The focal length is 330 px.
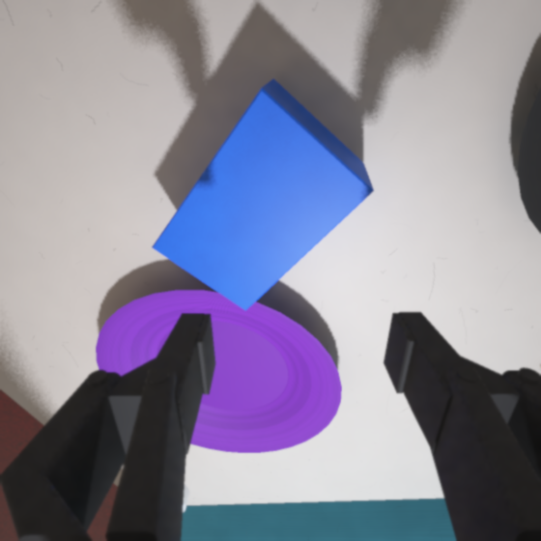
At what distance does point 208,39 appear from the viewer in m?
0.157

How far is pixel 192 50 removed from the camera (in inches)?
6.30

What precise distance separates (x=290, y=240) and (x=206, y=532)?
1.937 ft

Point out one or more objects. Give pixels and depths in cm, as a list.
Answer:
- block (264, 199): 15.2 cm
- plate (252, 372): 28.2 cm

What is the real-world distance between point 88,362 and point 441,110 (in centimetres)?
33.4

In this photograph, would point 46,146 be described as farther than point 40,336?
No

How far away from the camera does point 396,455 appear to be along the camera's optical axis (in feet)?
1.094

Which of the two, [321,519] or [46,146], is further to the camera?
[321,519]

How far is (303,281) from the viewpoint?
0.748 ft

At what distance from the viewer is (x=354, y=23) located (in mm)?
147

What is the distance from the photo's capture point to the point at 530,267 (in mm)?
202

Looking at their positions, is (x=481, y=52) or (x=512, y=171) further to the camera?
(x=512, y=171)

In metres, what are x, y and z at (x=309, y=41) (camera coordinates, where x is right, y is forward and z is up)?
(0.018, 0.152, 0.105)

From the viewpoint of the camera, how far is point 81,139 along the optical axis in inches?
7.52

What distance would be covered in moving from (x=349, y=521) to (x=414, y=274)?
0.450 meters

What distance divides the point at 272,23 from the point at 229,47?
0.023 metres

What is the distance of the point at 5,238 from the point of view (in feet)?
0.781

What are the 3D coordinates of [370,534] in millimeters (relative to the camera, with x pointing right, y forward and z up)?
(138, 462, -366)
